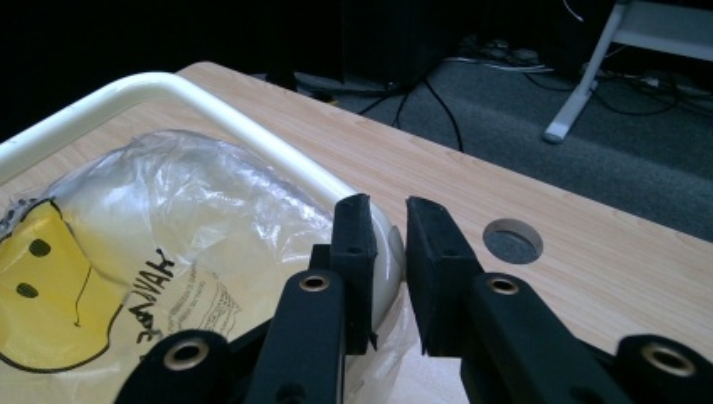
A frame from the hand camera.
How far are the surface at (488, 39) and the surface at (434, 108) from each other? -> 0.70m.
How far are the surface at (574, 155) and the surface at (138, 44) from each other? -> 1.47m.
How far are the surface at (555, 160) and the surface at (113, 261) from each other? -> 1.41m.
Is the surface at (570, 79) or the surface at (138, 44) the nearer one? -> The surface at (138, 44).
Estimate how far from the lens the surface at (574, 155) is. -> 1.32m.
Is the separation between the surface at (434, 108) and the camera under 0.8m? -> No.
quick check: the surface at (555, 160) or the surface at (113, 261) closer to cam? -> The surface at (113, 261).
